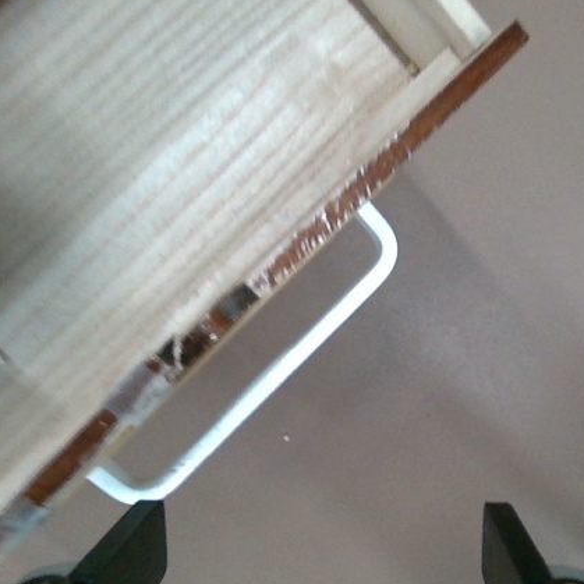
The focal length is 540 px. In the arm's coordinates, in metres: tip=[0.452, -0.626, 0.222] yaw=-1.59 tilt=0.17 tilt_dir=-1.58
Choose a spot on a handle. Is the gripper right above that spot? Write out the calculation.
Handle: pixel (123, 487)
Where the gripper would land: (290, 387)
Offset right in the image ≈ -0.074 m
Offset up in the image ≈ -0.004 m
Image right, in the arm's axes = (cos(yaw), sin(yaw)) = (cos(-1.59), sin(-1.59)) = (-0.019, -1.000)
Image up, in the arm's axes = (-sin(yaw), cos(yaw)) = (1.000, -0.019)
Move = offset right × image right + offset up × image up = -0.074 × (-0.019, -1.000) + (-0.004) × (1.000, -0.019) = (-0.003, 0.074) m
Goal = tip + move = (0.452, -0.626) + (-0.003, 0.074) = (0.449, -0.552) m
Length of the move = √((-0.003)² + 0.074²) = 0.074 m
Lined up (within 0.02 m)? 0.074 ≥ 0.02, so no
